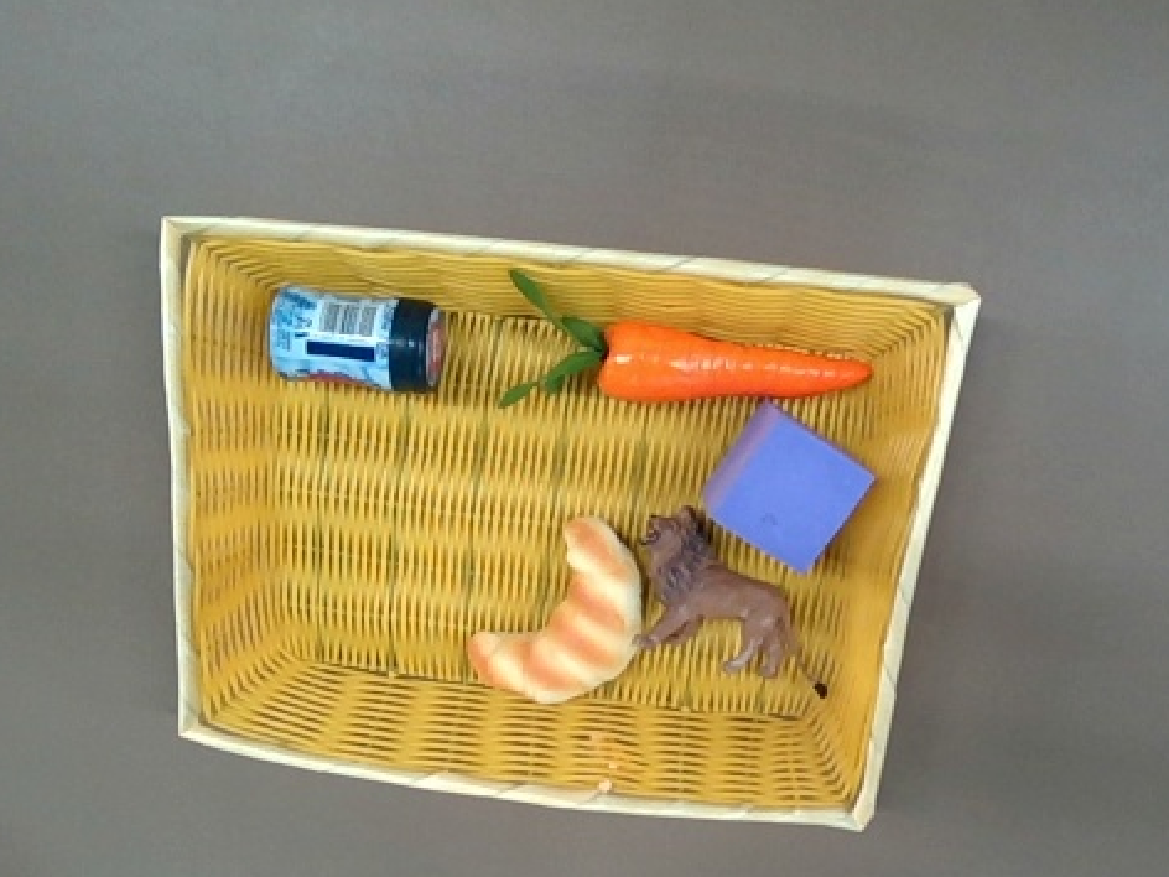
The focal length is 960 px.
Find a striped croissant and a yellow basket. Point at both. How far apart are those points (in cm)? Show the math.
Striped croissant: at (583, 650), depth: about 52.5 cm
Yellow basket: at (357, 528), depth: about 55.0 cm
Gap across the image: about 14.7 cm
Depth gap = 55.0 - 52.5 = 2.5 cm
Total distance = sqrt(gap across the image^2 + depth gap^2) = sqrt(14.7^2 + 2.5^2) = 14.9 cm
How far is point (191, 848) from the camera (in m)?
0.622
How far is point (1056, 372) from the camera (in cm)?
51.6
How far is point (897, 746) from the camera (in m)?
0.579
